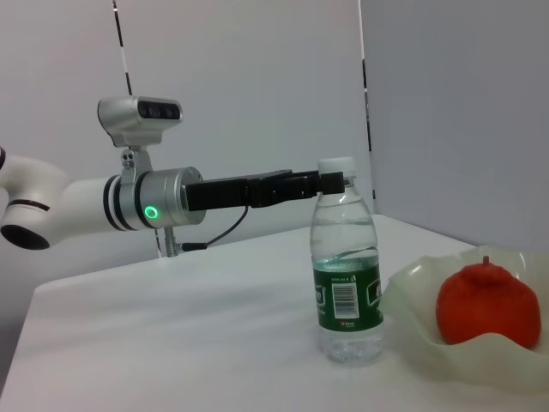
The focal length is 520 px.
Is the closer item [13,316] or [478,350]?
[478,350]

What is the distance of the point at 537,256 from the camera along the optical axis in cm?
52.6

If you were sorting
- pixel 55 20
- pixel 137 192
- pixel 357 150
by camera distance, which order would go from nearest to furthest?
1. pixel 137 192
2. pixel 55 20
3. pixel 357 150

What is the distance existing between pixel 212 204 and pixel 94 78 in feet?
1.40

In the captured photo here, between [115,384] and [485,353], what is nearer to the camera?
[485,353]

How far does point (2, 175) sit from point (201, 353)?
258 millimetres

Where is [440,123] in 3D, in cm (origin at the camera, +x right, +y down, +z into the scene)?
(23.3, -12.2, 76.2)

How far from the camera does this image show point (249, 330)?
0.55m

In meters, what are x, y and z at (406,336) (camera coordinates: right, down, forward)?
(0.121, 0.125, 0.502)

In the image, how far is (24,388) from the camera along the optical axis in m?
0.49

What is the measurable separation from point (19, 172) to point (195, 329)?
0.24 m

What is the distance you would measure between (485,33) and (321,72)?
1.011 feet

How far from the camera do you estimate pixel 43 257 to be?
0.81m

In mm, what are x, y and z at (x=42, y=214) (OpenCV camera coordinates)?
(-231, 7, 509)

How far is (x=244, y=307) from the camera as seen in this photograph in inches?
24.19

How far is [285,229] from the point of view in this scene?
93.3cm

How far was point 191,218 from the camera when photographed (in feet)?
1.64

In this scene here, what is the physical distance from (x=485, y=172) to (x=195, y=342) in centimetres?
43.5

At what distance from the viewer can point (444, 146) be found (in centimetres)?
76.2

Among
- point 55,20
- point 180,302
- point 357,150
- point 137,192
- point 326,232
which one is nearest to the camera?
point 326,232

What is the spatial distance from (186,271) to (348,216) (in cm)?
39.3

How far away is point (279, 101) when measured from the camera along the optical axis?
2.906 ft

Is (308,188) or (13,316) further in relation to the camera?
(13,316)
